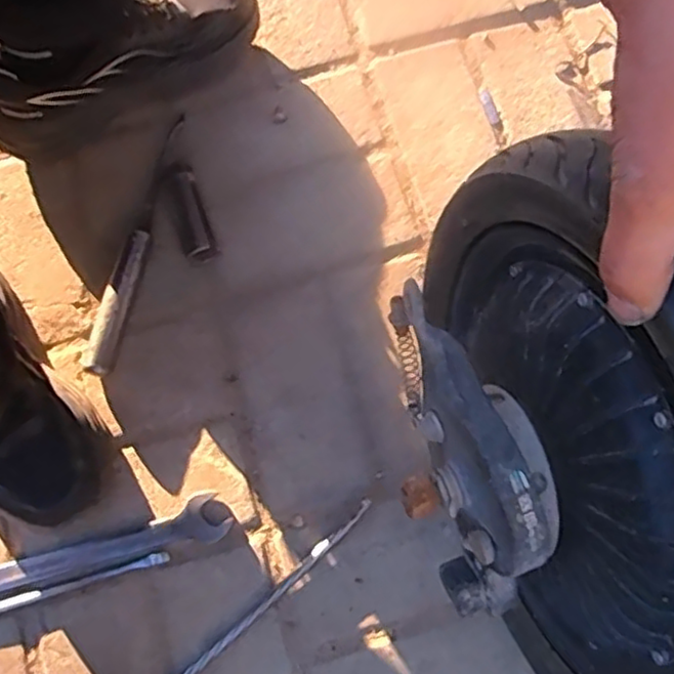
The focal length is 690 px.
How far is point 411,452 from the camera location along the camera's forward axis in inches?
22.18

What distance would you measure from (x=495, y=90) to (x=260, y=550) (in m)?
0.47

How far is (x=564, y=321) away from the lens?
333 millimetres

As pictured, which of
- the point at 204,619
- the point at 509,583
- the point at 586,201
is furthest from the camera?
the point at 204,619

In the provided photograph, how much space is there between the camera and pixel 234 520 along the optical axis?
0.56 m

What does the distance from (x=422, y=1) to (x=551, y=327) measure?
0.47 metres

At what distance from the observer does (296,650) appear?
0.53 meters

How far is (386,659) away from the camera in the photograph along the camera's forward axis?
52.9 centimetres

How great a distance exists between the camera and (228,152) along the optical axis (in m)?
0.64

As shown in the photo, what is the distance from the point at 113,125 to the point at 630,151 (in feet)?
1.71

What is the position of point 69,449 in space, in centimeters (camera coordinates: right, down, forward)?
(-20.4, 8.6, 52.4)

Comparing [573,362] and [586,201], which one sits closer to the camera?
[586,201]

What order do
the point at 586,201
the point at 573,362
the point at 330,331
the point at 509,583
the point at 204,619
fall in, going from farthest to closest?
1. the point at 330,331
2. the point at 204,619
3. the point at 509,583
4. the point at 573,362
5. the point at 586,201

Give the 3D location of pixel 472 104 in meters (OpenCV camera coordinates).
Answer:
(0.128, -0.219, 0.647)

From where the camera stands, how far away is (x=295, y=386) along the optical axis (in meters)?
0.59

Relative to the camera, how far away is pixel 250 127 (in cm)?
65.0

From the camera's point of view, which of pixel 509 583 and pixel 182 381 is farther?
pixel 182 381

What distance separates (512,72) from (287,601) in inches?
20.40

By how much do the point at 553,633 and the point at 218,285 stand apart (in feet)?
1.25

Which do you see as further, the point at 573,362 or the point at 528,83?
the point at 528,83

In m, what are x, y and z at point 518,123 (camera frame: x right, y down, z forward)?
(0.169, -0.199, 0.640)

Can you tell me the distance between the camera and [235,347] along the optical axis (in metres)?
0.60

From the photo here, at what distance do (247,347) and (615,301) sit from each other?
38.5 cm
